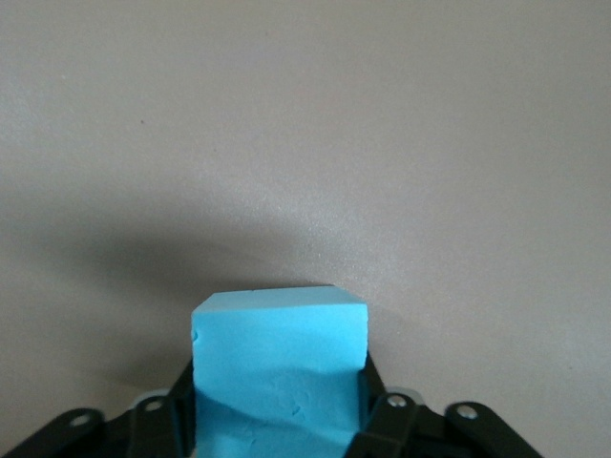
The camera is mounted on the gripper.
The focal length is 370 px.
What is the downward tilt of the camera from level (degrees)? 82
